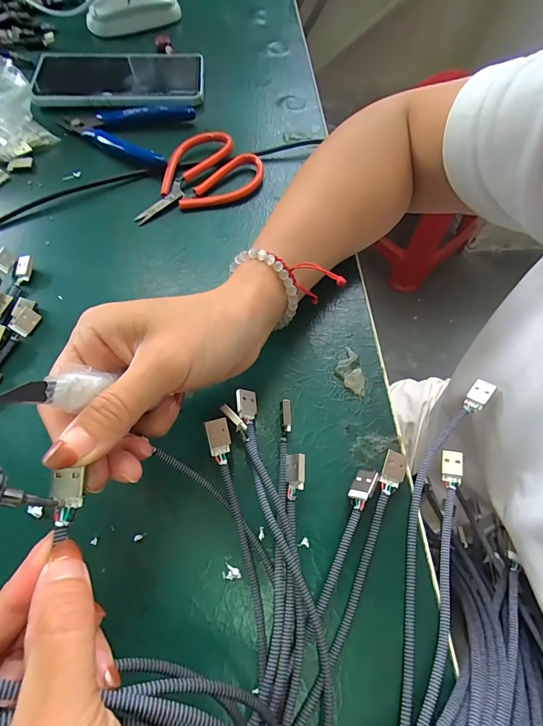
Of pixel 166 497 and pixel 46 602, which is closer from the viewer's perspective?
pixel 46 602

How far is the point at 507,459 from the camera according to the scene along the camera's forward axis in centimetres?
24.2

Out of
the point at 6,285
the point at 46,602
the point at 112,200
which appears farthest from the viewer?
the point at 112,200

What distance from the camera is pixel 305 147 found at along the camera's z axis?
33.1 centimetres

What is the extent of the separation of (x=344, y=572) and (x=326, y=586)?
0.012m

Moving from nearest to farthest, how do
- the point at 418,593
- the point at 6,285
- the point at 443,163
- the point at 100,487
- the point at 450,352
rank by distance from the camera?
the point at 100,487
the point at 418,593
the point at 443,163
the point at 6,285
the point at 450,352

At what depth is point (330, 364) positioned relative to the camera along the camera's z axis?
247 mm

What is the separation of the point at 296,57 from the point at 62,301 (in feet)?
1.263

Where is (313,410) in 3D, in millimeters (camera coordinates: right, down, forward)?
(26, 30, 232)

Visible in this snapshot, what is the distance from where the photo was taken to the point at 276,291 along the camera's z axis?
0.202 meters

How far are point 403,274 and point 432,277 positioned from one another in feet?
0.366

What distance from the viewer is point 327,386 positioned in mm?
240

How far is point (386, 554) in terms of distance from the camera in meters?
0.199

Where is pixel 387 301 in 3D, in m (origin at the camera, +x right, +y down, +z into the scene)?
(0.363, -0.193, 1.180)

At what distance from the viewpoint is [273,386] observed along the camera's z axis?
236mm

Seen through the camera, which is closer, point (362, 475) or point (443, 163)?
point (362, 475)

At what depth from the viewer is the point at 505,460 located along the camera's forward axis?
0.243 metres

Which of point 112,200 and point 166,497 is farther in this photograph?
point 112,200

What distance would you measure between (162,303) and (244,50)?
0.440m

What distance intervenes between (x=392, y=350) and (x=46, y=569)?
1.072m

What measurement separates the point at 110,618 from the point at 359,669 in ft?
0.401

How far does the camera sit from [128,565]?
0.194 meters

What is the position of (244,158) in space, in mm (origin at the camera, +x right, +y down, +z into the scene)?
(-23, -176, 321)
